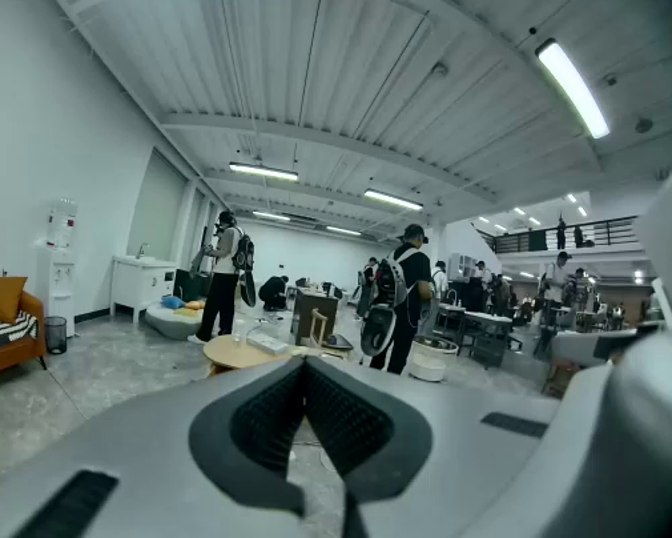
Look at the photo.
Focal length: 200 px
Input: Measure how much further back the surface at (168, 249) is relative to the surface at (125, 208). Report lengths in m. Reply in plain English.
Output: The surface at (168, 249) is 1.5 meters farther back.
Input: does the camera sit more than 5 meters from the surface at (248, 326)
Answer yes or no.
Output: No
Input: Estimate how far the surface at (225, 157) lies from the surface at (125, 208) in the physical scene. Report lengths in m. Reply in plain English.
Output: About 2.0 meters.
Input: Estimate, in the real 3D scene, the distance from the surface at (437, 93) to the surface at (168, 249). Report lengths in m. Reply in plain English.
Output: Looks like 4.9 meters.
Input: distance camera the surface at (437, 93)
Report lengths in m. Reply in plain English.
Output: 1.5 meters from the camera.
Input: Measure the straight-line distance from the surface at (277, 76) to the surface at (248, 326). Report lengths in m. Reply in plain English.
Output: About 3.3 meters.
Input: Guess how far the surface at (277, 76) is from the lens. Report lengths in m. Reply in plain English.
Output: It's about 1.5 meters away.
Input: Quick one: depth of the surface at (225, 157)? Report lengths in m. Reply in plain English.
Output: Approximately 3.1 meters.
